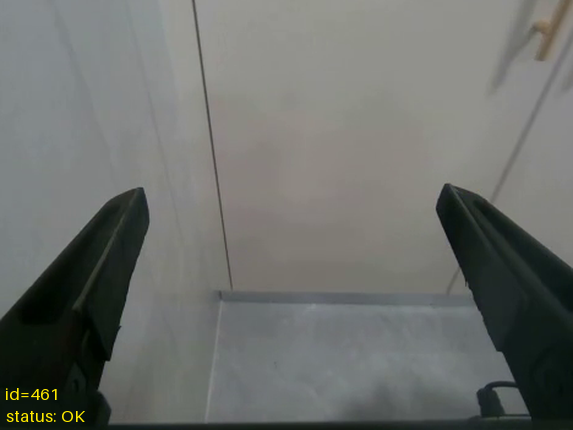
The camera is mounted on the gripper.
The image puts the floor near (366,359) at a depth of 736 mm.
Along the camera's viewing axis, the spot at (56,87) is 216 mm out.
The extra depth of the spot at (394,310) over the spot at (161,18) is 357 mm.
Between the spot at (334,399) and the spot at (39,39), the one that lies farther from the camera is the spot at (334,399).
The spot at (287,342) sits 747 mm from the camera.
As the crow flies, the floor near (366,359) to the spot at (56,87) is 678 mm.
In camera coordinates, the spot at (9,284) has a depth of 171 mm.
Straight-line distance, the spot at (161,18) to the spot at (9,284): 371 mm.
